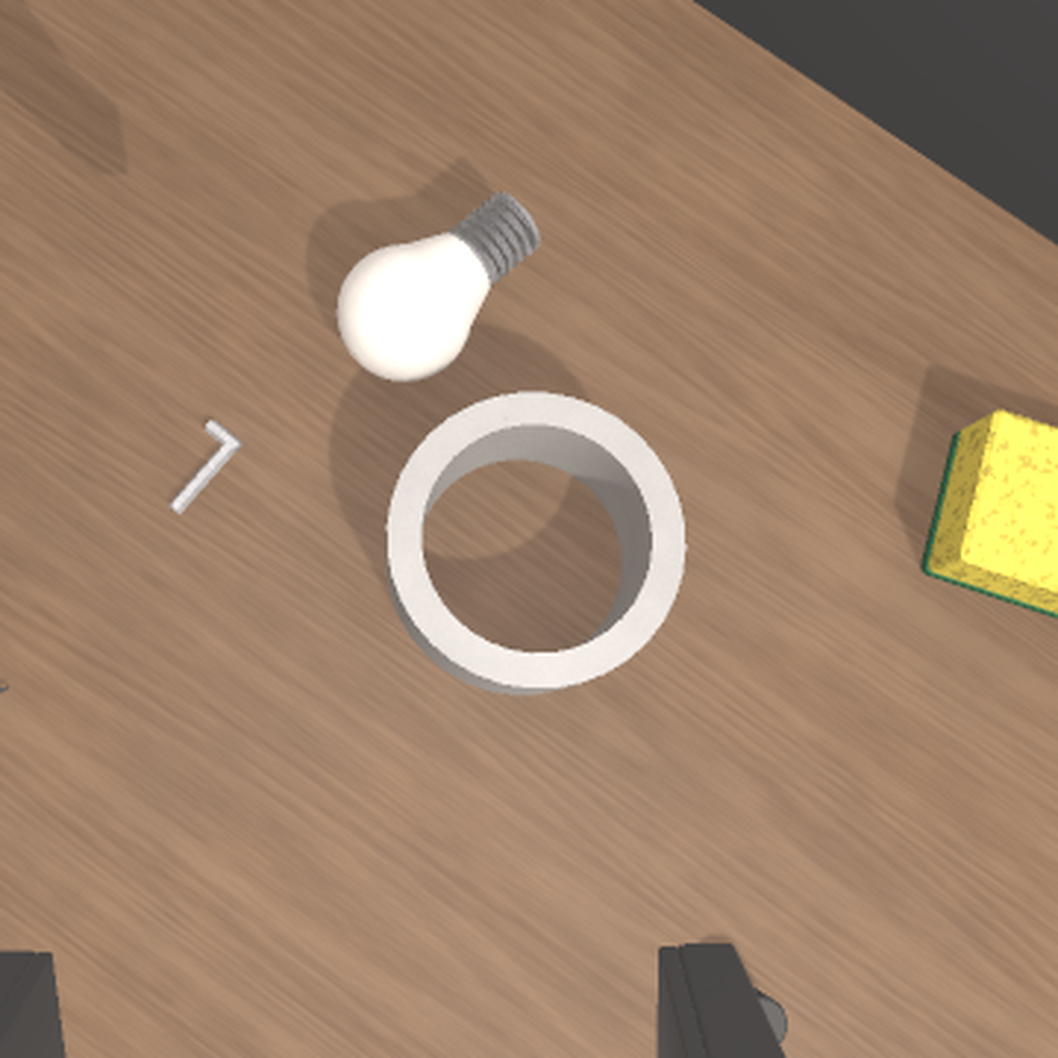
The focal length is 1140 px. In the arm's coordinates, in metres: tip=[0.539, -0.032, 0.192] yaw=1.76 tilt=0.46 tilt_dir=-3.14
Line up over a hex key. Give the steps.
Hex key: pixel (210, 465)
Spot straight below the gripper: (373, 834)
Error right in the picture ~ -0.060 m
Error up in the picture ~ 0.131 m
Picture right, in the arm's axes = (cos(yaw), sin(yaw)) = (cos(1.76), sin(1.76)) = (-0.188, 0.982)
Picture up, in the arm's axes = (-sin(yaw), cos(yaw)) = (-0.982, -0.188)
Move = error right * picture right + error up * picture up = -0.060 * (-0.188, 0.982) + 0.131 * (-0.982, -0.188) = (-0.117, -0.084) m
New position = tip + move = (0.539, -0.032) + (-0.117, -0.084) = (0.422, -0.116) m
Distance to move = sqrt((-0.117)**2 + (-0.084)**2) = 0.144 m
Already lined up (within 0.02 m)? 0.144 >= 0.02, so no
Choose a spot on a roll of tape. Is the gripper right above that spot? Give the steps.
Roll of tape: pixel (580, 456)
Spot straight below the gripper: (373, 834)
Error right in the picture ~ 0.073 m
Error up in the picture ~ 0.130 m
Picture right, in the arm's axes = (cos(yaw), sin(yaw)) = (cos(1.76), sin(1.76)) = (-0.188, 0.982)
Picture up, in the arm's axes = (-sin(yaw), cos(yaw)) = (-0.982, -0.188)
Move = error right * picture right + error up * picture up = 0.073 * (-0.188, 0.982) + 0.130 * (-0.982, -0.188) = (-0.141, 0.047) m
New position = tip + move = (0.539, -0.032) + (-0.141, 0.047) = (0.398, 0.015) m
Distance to move = sqrt((-0.141)**2 + 0.047**2) = 0.149 m
Lined up (within 0.02 m)? 0.149 >= 0.02, so no
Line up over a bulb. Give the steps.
Bulb: pixel (430, 292)
Spot straight below the gripper: (373, 834)
Error right in the picture ~ 0.019 m
Error up in the picture ~ 0.182 m
Picture right, in the arm's axes = (cos(yaw), sin(yaw)) = (cos(1.76), sin(1.76)) = (-0.188, 0.982)
Picture up, in the arm's axes = (-sin(yaw), cos(yaw)) = (-0.982, -0.188)
Move = error right * picture right + error up * picture up = 0.019 * (-0.188, 0.982) + 0.182 * (-0.982, -0.188) = (-0.182, -0.016) m
New position = tip + move = (0.539, -0.032) + (-0.182, -0.016) = (0.357, -0.048) m
Distance to move = sqrt((-0.182)**2 + (-0.016)**2) = 0.183 m
Already lined up (within 0.02 m)? 0.183 >= 0.02, so no
